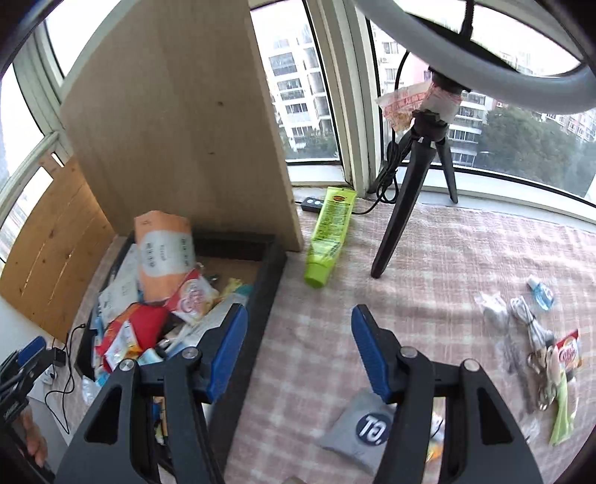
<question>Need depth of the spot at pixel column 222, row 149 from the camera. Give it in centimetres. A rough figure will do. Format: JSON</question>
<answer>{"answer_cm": 23}</answer>
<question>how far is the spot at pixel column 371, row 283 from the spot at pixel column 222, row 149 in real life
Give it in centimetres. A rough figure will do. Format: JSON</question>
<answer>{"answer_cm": 23}</answer>
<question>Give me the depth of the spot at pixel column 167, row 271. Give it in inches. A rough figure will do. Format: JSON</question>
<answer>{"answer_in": 9}</answer>
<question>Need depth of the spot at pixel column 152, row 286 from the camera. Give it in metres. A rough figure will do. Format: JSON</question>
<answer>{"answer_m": 0.23}</answer>
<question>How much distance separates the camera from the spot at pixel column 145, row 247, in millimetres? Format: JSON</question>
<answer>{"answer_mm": 229}</answer>
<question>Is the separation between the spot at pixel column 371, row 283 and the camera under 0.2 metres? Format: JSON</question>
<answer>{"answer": false}</answer>
